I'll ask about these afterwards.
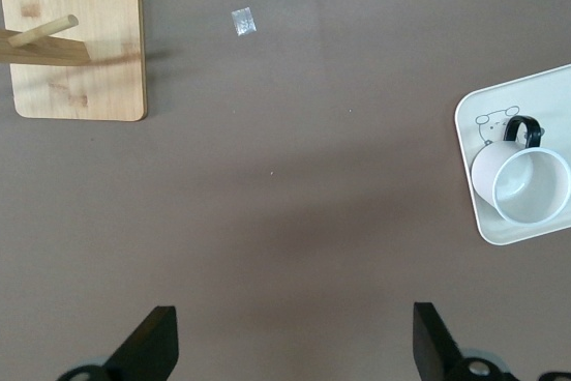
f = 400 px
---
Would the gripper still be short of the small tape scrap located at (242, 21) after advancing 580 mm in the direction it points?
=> nope
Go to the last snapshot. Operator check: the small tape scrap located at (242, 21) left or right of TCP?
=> Left!
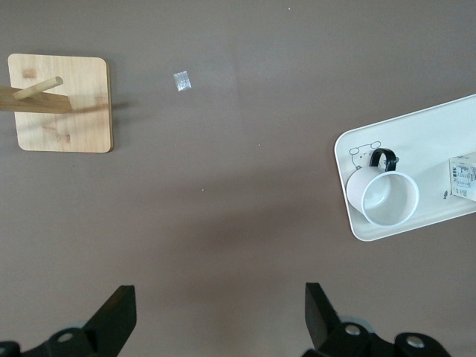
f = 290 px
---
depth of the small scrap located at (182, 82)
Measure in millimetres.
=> Roughly 494 mm.
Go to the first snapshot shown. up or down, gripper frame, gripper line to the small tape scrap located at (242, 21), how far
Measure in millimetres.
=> Moving 206 mm up aligns it.
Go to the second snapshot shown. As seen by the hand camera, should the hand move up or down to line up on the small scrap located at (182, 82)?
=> Up, in its own frame.
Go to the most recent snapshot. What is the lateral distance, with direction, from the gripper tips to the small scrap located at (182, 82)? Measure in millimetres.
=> Maybe 89 mm left.
